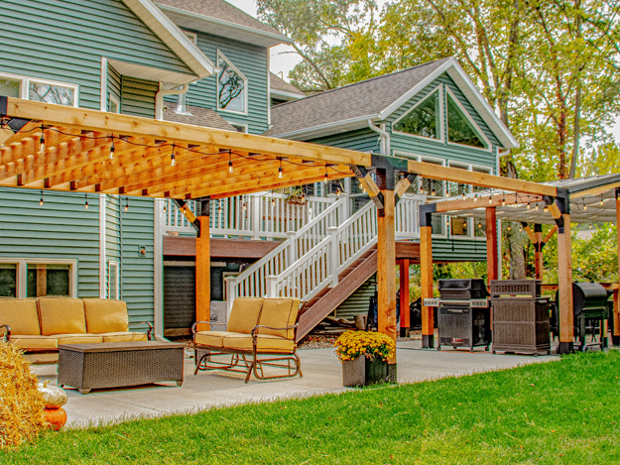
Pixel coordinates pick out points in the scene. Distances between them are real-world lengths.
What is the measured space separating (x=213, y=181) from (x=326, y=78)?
87.8ft

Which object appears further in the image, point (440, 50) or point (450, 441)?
point (440, 50)

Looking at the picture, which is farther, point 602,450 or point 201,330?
point 201,330

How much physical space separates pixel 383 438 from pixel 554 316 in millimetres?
7778

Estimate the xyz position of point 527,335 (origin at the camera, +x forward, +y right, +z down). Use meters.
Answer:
(11.03, 3.43, 1.63)

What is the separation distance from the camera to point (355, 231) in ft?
43.3

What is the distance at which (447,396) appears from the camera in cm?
694

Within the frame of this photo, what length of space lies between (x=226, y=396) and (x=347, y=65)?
29.9 meters

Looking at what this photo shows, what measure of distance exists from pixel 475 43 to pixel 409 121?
10358 millimetres

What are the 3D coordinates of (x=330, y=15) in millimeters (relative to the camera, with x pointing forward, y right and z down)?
(33940, 1000, -10430)

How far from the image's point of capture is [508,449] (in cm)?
482

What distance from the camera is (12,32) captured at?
10631 mm

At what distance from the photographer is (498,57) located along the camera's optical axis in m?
25.8

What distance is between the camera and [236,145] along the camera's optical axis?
7.09 meters

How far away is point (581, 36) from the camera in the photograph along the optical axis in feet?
76.0

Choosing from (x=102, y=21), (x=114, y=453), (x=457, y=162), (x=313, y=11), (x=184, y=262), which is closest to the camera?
(x=114, y=453)

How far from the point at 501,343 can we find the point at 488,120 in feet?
32.2

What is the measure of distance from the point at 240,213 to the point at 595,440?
9154 mm

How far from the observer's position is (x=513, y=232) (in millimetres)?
22205

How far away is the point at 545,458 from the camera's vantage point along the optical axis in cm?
459

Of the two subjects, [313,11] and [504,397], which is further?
[313,11]

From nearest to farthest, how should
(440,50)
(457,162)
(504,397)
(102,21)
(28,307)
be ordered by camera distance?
(504,397) < (28,307) < (102,21) < (457,162) < (440,50)

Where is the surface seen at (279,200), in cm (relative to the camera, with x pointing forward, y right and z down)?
(1396, -61, -63)
